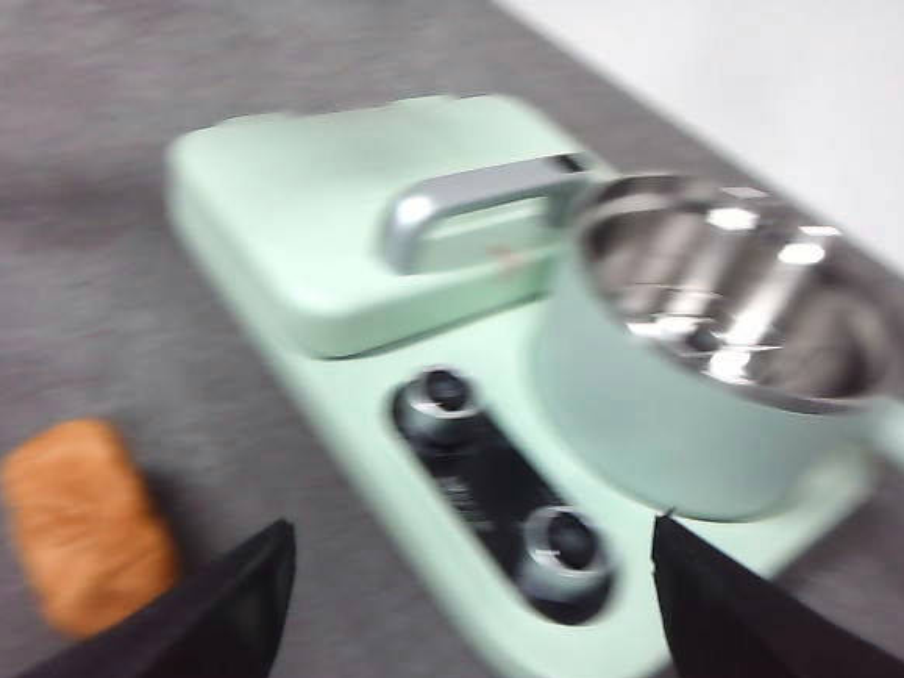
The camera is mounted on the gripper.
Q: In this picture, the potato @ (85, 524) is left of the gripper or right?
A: left
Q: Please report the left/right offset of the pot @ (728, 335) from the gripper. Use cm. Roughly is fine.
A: right by 13 cm
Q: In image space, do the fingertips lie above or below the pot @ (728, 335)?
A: below
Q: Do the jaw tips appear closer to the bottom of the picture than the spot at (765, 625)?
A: no
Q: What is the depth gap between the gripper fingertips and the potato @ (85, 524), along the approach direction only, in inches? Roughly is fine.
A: 5 in
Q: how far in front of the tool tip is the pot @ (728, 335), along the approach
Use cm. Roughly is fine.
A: 25 cm
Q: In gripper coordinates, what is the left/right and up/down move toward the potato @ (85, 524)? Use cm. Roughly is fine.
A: left by 15 cm and down by 8 cm
